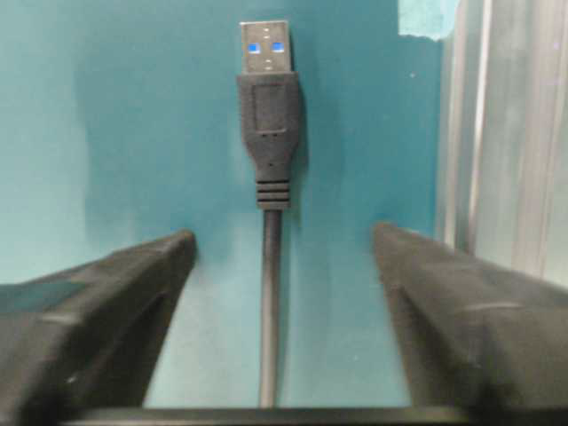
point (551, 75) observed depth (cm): 13.2
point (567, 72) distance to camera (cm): 13.1
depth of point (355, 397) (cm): 18.9
